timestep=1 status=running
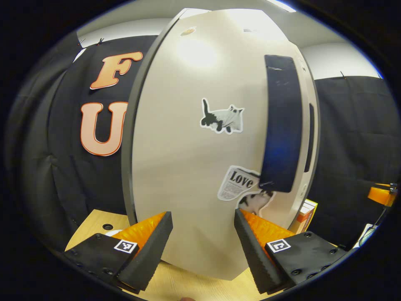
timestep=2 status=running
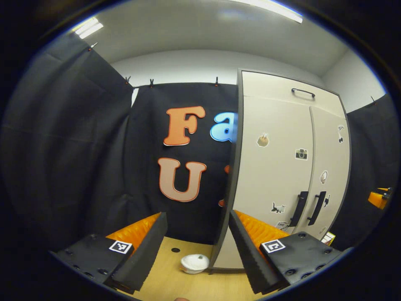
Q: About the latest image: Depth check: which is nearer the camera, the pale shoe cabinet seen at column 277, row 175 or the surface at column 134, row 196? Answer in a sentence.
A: Pretty sure it's the pale shoe cabinet seen at column 277, row 175.
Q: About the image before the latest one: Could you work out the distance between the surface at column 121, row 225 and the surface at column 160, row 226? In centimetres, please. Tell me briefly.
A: About 67.6 cm apart.
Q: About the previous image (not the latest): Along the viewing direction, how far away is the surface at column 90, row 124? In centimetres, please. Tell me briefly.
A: 54.1 cm or so.
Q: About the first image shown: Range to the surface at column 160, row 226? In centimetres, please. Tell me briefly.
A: About 10.5 cm.
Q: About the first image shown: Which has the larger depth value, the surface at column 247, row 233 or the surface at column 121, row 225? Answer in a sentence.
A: I think the surface at column 121, row 225.
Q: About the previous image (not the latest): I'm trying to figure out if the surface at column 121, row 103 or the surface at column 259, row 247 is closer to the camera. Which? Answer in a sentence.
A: The surface at column 259, row 247 is closer to the camera.
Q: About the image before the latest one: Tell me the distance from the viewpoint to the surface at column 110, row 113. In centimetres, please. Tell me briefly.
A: 56.2 cm.
